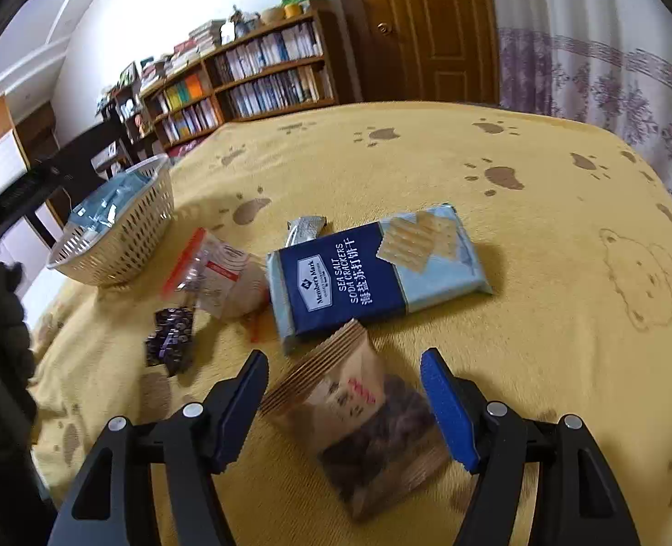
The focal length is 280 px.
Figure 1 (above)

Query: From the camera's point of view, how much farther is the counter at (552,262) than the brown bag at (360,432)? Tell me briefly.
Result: Looks like 4.8 centimeters.
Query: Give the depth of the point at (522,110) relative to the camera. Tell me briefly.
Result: 85.2 centimeters from the camera.
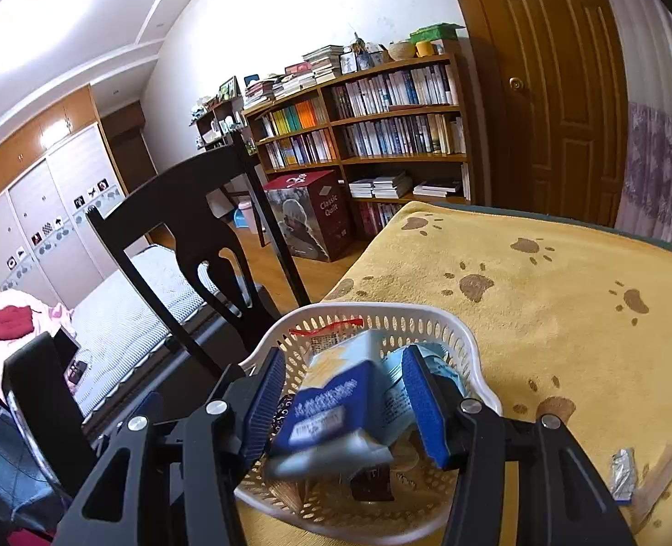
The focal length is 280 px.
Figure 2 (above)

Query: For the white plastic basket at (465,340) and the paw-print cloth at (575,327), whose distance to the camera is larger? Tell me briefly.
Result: Looks like the paw-print cloth.
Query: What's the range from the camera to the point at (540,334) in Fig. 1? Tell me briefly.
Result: 11.9 centimeters or so.
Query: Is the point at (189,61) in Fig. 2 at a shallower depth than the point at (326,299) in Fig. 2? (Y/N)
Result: N
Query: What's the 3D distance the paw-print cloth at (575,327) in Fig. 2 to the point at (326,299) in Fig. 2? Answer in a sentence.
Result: It's about 29.2 centimeters.
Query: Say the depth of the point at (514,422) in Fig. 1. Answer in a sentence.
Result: It's about 6.1 centimeters away.
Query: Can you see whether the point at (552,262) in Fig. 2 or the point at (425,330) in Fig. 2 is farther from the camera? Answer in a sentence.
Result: It's the point at (552,262) in Fig. 2.
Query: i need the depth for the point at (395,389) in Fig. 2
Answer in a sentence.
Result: The camera is 14.6 centimeters from the point at (395,389) in Fig. 2.
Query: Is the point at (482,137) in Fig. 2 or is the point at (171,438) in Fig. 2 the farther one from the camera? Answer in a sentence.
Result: The point at (482,137) in Fig. 2 is further away.
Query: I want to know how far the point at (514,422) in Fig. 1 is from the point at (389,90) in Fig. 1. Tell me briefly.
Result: Somewhere around 168.7 centimeters.
